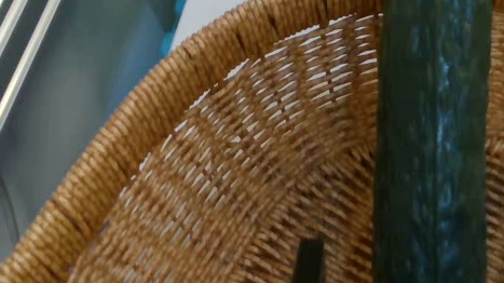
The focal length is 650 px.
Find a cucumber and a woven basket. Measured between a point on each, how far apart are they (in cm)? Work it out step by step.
Cucumber: at (434, 144), depth ≈ 21.4 cm
Woven basket: at (193, 209), depth ≈ 27.3 cm
Offset across the image ≈ 9.6 cm
Depth offset = 27.3 − 21.4 = 5.9 cm
Total distance = √(offset across the image² + depth offset²) = √(9.6² + 5.9²) = 11.3 cm
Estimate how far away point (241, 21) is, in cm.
25.7
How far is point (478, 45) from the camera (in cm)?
22.4
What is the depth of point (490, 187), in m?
0.287
